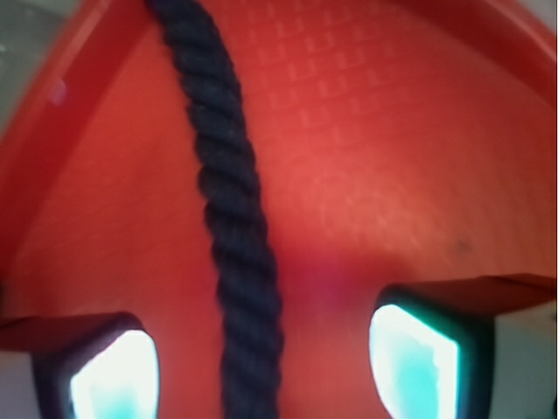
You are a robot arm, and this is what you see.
How far away does the point at (338,374) sit from the point where this was shot? Tell me briefly.
Roughly 9.8 cm.
Could you tell me how far apart the point at (261,208) and the point at (355,341) really are? Tell me briefly.
~5.7 cm
From the camera, how far is the point at (390,16)? Tell me briefly.
Approximately 10.4 cm.
If I'm looking through this camera, how far away is the point at (55,154)? Answer in a sentence.
Its depth is about 10.9 cm.
How far does the point at (338,374) sit from the point at (349,206)? Answer in a sentence.
The distance is about 5.9 cm.
Checking: how far is the point at (261,208) from my camera right now? Tell me briefly.
Around 10.5 cm.
Kindly provide the distance between the point at (344,83) and the point at (390,16). Tell me briefly.
Looks like 3.2 cm.
